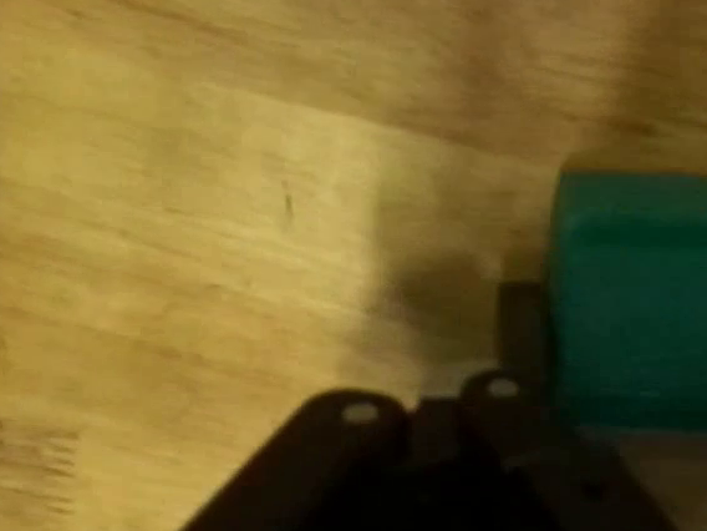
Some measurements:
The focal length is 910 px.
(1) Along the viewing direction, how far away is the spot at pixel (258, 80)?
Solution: about 17.3 cm
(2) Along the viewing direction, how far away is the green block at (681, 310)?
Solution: about 13.5 cm
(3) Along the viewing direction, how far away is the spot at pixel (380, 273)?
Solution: about 17.8 cm
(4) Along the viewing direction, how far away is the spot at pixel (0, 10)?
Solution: about 18.0 cm
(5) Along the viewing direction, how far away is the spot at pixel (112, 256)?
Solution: about 19.0 cm
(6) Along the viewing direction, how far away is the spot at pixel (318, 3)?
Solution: about 16.6 cm
